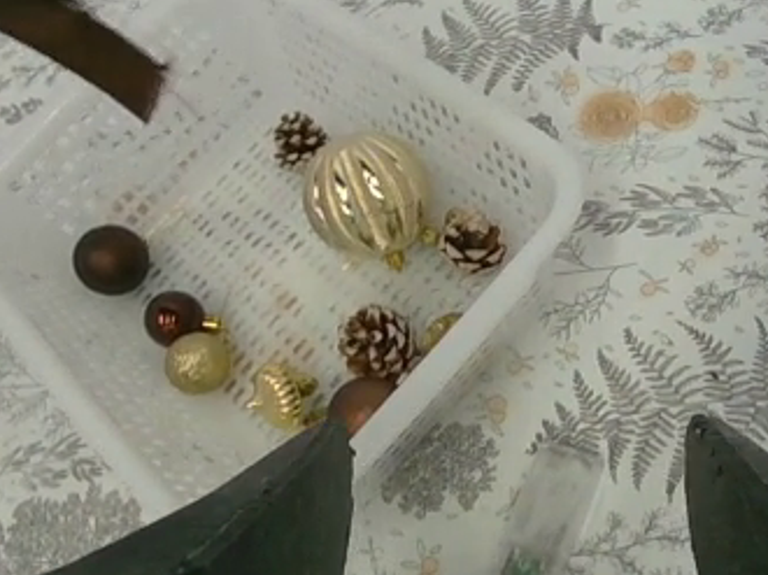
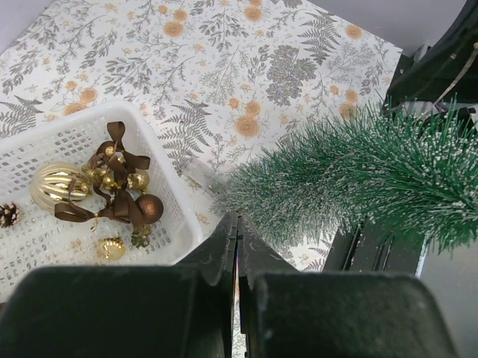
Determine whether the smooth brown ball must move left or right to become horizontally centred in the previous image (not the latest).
right
